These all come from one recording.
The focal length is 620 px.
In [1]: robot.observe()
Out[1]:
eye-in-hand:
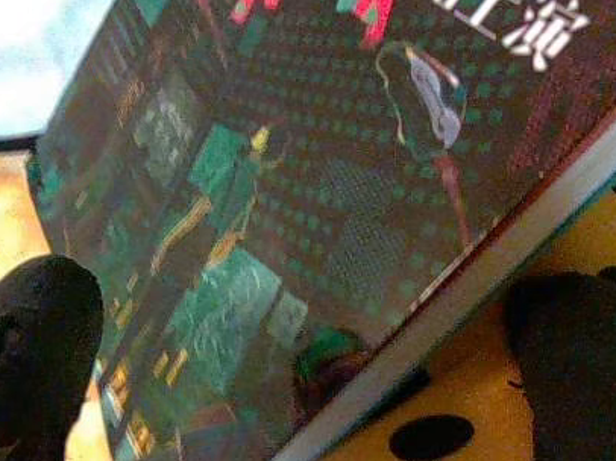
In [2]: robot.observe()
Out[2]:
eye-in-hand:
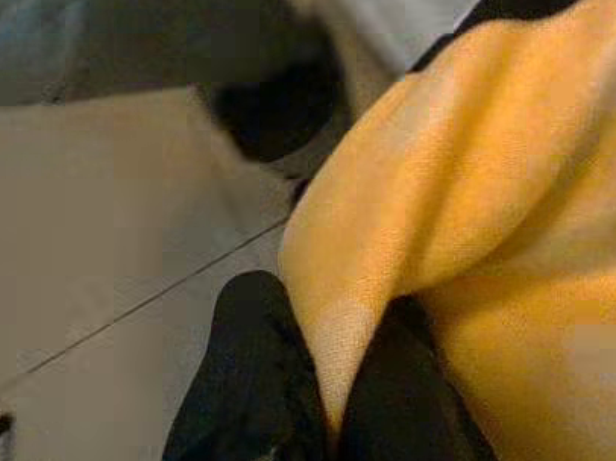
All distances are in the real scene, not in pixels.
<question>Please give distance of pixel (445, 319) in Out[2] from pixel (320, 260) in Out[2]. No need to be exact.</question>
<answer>2 centimeters.</answer>
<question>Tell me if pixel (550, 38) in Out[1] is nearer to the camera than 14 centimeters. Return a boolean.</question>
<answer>True</answer>
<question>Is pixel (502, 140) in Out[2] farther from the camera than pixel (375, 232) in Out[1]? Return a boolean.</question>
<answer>False</answer>
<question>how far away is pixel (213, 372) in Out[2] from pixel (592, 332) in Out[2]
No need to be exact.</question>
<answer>5 centimeters.</answer>
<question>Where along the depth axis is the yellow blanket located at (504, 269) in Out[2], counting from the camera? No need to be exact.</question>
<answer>8 centimeters.</answer>
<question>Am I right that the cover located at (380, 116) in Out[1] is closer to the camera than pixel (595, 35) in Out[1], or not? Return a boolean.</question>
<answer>False</answer>
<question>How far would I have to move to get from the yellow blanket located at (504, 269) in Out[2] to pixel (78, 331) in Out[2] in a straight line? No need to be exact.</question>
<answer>87 centimeters.</answer>
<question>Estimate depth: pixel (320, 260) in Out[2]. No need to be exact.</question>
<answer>7 centimeters.</answer>
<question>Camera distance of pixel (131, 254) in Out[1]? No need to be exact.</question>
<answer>15 centimeters.</answer>
